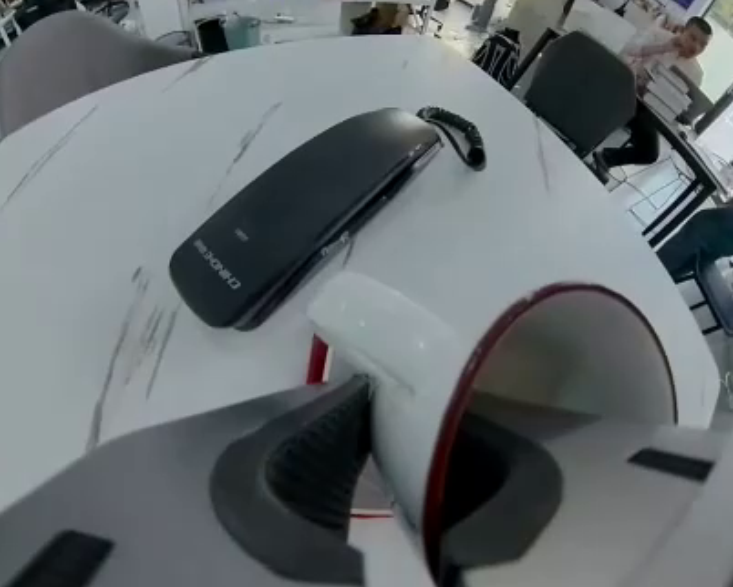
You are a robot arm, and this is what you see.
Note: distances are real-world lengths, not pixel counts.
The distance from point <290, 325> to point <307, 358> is 2 cm.
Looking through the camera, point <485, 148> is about 25 cm away.
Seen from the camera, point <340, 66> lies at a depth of 26 cm.
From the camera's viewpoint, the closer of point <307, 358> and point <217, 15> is point <307, 358>.
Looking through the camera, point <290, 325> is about 16 cm away.
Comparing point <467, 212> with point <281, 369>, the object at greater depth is point <467, 212>.
